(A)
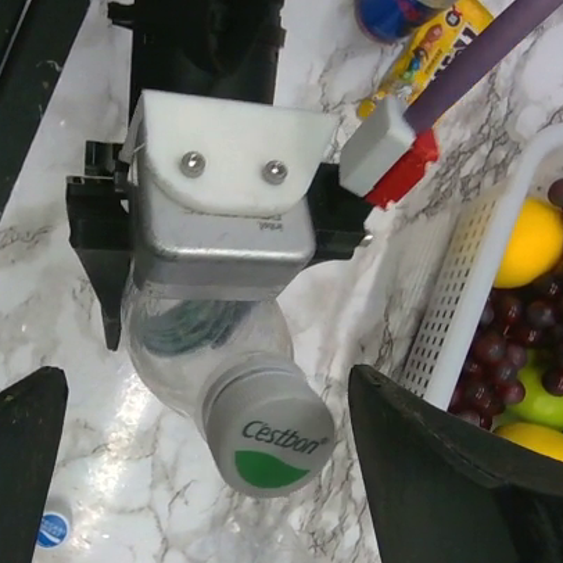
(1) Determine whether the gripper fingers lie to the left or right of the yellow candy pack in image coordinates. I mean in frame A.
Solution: left
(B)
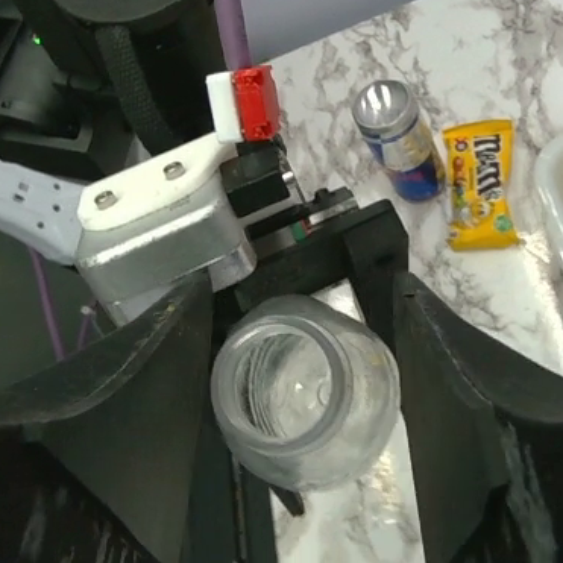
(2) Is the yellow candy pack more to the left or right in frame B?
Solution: right
